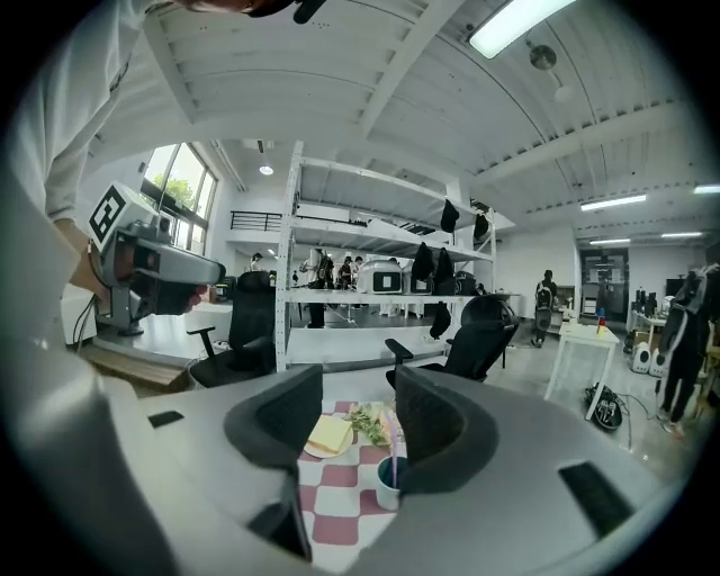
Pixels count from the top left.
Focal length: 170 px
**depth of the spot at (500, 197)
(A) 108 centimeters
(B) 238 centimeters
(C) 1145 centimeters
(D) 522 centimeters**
B

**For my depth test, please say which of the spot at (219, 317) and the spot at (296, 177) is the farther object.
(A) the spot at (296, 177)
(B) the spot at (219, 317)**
B

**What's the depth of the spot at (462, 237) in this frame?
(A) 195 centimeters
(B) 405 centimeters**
A

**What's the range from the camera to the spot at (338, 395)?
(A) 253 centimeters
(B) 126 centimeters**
B

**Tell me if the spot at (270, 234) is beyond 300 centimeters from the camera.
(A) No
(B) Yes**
B

